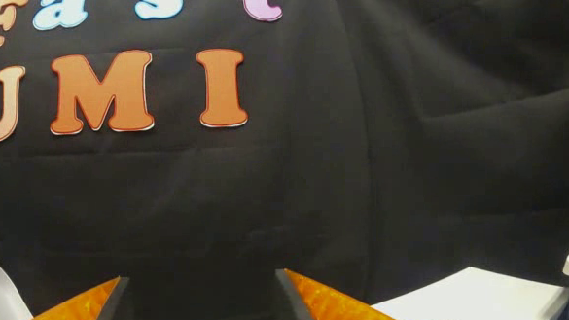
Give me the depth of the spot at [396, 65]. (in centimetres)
Depth: 117.5 centimetres.
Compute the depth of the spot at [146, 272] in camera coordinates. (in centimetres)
It's 106.0 centimetres away.
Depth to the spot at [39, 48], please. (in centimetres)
The spot at [39, 48] sits about 94.5 centimetres away.
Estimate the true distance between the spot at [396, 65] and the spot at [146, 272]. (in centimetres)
Straight line: 133.9 centimetres.
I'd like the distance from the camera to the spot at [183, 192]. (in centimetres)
111.1 centimetres from the camera.
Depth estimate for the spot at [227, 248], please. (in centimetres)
It's about 115.4 centimetres away.
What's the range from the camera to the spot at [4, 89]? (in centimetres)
89.3 centimetres, roughly.
